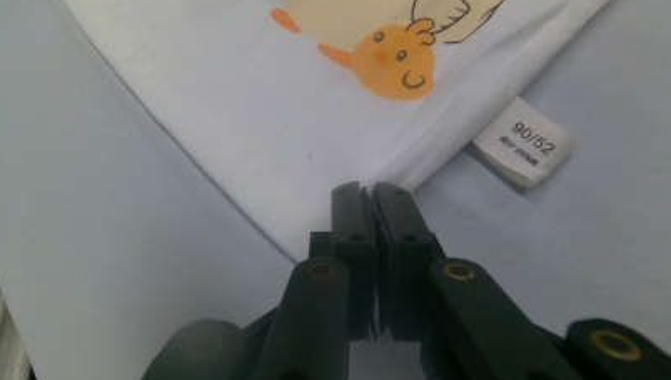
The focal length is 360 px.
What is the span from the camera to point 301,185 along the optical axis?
0.339 feet

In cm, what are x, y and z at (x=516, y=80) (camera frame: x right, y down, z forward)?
(5.9, -3.6, 11.8)

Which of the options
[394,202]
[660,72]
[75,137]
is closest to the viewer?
[394,202]

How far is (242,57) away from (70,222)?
0.297 feet

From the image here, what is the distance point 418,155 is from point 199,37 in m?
0.11

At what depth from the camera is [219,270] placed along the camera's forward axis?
117mm

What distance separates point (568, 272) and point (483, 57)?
74 mm

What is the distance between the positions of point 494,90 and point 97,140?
0.15 m

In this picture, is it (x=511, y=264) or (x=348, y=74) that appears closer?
(x=511, y=264)

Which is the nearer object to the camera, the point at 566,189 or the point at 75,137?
the point at 566,189

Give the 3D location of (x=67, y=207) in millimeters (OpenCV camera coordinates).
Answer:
(-102, 7, 136)

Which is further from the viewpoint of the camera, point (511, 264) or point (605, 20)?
point (605, 20)

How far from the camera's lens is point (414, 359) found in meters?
0.09

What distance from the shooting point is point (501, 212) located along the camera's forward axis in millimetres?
109

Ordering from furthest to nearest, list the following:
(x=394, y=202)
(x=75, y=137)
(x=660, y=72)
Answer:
(x=75, y=137)
(x=660, y=72)
(x=394, y=202)

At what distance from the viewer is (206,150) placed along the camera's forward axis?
13.3 cm

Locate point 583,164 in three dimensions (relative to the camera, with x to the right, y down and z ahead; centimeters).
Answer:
(7.5, -0.8, 10.9)

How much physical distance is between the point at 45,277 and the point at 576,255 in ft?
0.57

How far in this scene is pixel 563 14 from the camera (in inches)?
4.95

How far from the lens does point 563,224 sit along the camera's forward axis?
105 millimetres

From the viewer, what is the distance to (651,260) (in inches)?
3.86

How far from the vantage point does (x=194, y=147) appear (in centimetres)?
13.4
